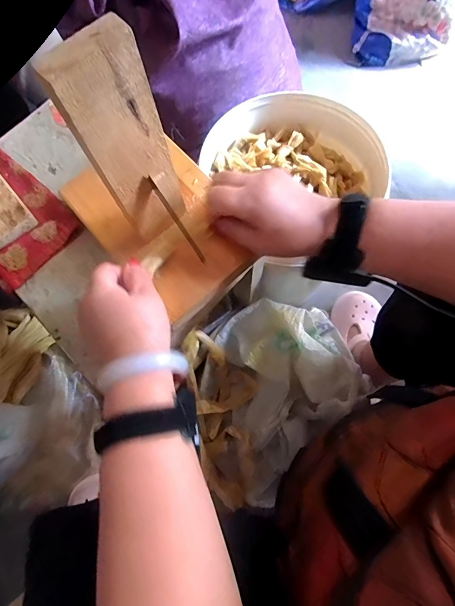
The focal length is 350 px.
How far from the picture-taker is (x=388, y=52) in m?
1.008

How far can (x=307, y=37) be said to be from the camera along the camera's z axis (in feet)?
3.560

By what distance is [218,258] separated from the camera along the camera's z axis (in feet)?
1.174

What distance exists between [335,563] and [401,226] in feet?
0.843

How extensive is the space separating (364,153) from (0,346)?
0.765m

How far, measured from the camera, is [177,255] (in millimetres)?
364

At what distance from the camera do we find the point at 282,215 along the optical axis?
31.0 centimetres

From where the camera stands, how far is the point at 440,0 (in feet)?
2.948

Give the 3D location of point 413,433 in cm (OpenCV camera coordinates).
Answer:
(14.5, 10.2, 27.6)

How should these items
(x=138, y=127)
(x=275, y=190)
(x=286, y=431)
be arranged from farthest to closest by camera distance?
(x=286, y=431), (x=275, y=190), (x=138, y=127)

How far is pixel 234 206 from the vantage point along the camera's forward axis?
310 mm

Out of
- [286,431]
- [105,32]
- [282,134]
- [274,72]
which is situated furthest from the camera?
[274,72]

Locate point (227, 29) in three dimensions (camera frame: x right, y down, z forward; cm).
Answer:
(0.0, -46.0, 59.0)

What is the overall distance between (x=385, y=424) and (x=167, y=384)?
19.2 cm

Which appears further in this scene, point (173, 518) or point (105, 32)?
point (173, 518)

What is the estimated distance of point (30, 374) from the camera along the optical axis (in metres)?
0.683

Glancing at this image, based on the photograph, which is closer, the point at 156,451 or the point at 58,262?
the point at 156,451

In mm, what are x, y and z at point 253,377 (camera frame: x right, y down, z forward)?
(47, 135, 643)

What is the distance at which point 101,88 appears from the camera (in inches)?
8.40

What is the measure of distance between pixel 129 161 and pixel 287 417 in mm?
436

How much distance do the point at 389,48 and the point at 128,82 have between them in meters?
1.104

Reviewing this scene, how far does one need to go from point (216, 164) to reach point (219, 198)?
0.334 metres

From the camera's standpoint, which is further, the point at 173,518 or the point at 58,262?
the point at 58,262
